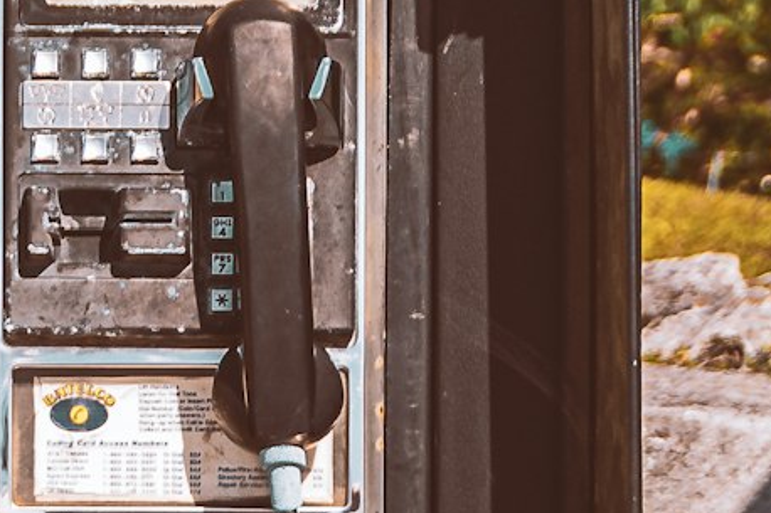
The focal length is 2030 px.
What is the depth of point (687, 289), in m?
2.834
